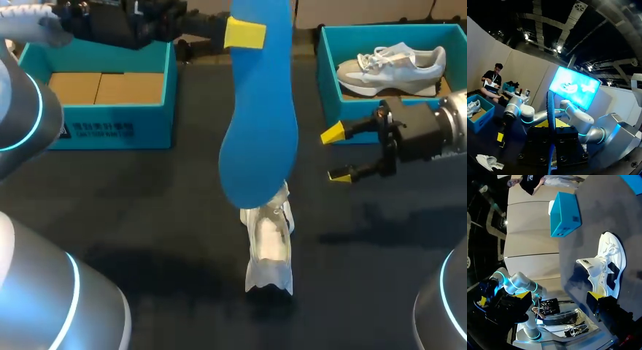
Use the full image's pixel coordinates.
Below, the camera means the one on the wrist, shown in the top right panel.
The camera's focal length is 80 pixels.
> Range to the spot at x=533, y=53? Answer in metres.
~6.277 m
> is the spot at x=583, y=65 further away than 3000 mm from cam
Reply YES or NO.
YES
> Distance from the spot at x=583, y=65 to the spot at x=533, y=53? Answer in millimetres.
~4555 mm
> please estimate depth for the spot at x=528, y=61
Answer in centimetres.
~226.3 cm
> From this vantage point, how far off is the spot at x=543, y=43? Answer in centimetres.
~567.7 cm
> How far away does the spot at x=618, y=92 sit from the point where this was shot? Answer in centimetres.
~202.4 cm
